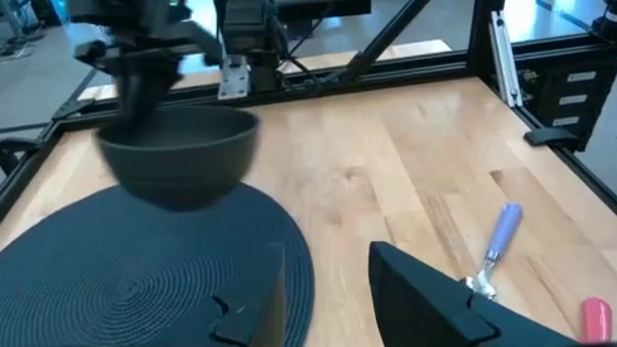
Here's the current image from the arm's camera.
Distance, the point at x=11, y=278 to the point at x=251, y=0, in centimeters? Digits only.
48.1
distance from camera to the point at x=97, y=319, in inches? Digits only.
14.6
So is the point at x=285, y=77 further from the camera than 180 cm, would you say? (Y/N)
N
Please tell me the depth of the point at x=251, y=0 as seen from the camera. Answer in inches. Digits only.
24.1
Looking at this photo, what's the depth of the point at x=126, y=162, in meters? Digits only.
0.310
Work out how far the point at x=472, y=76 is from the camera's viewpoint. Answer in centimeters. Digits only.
69.3
